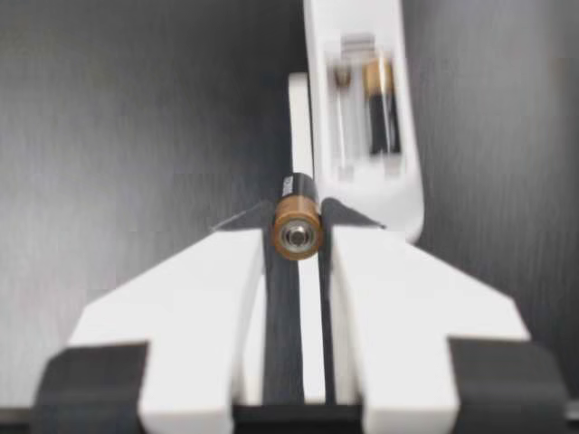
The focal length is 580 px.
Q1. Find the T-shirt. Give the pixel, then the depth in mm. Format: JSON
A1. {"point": null, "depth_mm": null}

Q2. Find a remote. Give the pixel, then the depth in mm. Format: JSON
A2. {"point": [366, 117], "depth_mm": 263}

